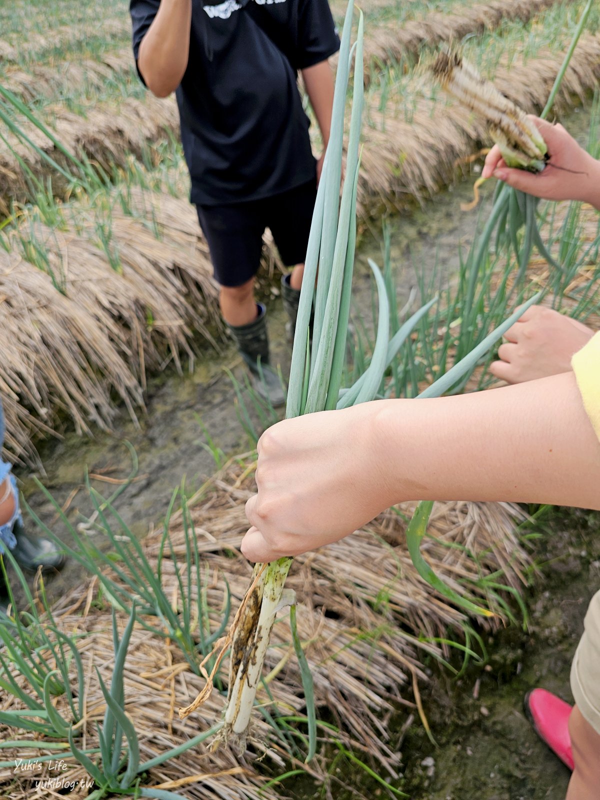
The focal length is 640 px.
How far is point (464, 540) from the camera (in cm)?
115.2
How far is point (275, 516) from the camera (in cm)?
58.4
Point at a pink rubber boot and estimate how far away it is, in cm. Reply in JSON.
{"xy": [551, 722], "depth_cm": 96.3}
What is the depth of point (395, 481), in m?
0.552
